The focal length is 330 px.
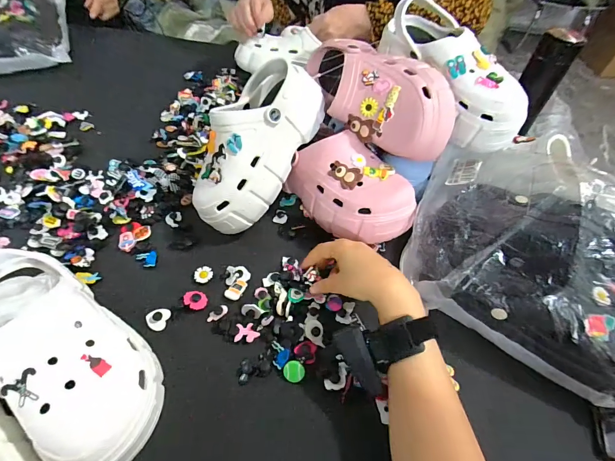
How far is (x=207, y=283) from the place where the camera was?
0.440m

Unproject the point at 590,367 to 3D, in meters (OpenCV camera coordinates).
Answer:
(0.298, 0.145, 0.342)

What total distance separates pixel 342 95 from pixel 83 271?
16.39 inches

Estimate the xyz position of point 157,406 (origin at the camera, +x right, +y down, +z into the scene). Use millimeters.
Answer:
(-143, 168, 312)

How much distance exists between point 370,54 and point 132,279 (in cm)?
44.3

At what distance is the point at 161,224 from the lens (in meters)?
0.500

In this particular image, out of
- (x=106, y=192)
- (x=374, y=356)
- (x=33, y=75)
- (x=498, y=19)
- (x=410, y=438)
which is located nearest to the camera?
(x=410, y=438)

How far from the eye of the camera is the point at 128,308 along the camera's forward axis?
1.343 feet

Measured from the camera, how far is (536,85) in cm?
57.8

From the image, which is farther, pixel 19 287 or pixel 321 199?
pixel 321 199

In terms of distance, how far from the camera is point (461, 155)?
0.500 metres

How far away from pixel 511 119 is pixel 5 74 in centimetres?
94.5

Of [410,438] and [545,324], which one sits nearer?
[410,438]

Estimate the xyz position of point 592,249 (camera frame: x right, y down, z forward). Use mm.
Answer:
(298, 21, 344)

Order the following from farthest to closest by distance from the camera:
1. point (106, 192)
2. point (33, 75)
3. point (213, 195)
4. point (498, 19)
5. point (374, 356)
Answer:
point (498, 19) → point (33, 75) → point (106, 192) → point (213, 195) → point (374, 356)

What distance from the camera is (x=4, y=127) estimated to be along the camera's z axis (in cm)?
60.4

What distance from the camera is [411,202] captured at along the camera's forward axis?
44.5 centimetres

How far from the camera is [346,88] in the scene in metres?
0.455

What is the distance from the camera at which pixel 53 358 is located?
0.289 metres

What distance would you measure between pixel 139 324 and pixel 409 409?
315 mm

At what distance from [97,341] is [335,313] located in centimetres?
25.8

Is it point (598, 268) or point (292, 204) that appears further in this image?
point (292, 204)

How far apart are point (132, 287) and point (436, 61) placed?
1.626 ft
